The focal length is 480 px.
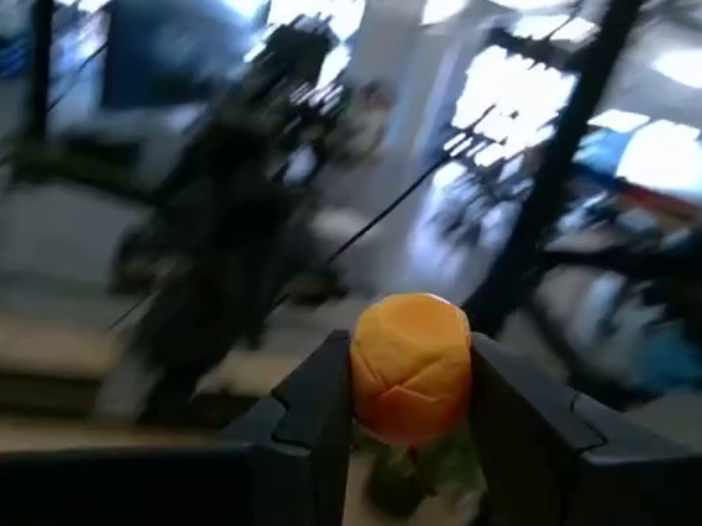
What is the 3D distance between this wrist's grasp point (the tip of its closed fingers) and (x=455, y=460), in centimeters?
39.1

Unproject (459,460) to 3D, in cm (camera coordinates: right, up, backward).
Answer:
(10.5, -19.1, -45.0)

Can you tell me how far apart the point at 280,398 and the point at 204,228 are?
1.115ft

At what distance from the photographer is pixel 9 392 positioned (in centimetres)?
54.5

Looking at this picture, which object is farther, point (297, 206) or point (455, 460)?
point (455, 460)

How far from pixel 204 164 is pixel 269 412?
377 millimetres

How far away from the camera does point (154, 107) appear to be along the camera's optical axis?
0.933 metres

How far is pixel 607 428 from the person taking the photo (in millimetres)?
62

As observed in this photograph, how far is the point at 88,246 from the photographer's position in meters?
2.740

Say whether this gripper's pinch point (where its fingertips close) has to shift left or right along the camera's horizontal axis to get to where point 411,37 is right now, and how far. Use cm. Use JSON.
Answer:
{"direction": "right", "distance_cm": 44.0}

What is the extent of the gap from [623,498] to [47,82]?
1157mm

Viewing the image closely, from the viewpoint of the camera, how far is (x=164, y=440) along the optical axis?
0.558 meters

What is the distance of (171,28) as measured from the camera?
91.0 centimetres

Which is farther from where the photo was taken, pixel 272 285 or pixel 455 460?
pixel 455 460

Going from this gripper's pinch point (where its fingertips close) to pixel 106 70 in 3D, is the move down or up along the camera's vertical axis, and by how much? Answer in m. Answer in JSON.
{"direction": "up", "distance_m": 0.354}

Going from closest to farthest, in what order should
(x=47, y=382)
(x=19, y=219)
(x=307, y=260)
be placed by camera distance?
(x=307, y=260)
(x=47, y=382)
(x=19, y=219)

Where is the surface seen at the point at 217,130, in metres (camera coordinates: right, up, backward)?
(-0.112, 0.111, -0.399)

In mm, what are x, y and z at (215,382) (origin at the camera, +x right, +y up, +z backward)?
(-190, -167, -667)

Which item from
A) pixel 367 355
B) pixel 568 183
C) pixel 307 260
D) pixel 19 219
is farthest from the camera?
pixel 19 219

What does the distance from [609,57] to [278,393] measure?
0.538 meters

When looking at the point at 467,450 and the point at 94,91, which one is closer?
the point at 467,450

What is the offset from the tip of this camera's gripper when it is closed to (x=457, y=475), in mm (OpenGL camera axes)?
(89, -185, -340)

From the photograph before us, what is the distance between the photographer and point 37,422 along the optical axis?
20.96 inches

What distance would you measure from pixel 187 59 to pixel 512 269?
2.568 ft

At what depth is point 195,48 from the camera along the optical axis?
97.1cm

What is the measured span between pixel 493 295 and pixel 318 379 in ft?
1.711

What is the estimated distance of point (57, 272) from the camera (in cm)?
242.2
